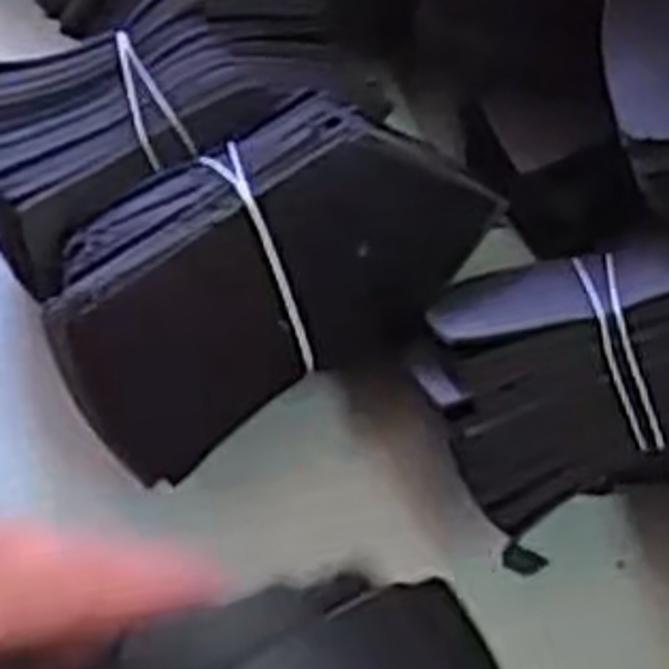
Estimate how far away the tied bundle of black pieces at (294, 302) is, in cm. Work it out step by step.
Edges: (78, 411), (464, 172)
Real size ~ 15.3 cm
Size in pixels = sqrt((464 - 78)**2 + (411 - 172)**2) = 454 px
Focal length ~ 1430 px
Distance = focal length * real size / size in pixels = 1430 * 15.3 / 454 = 48.2 cm
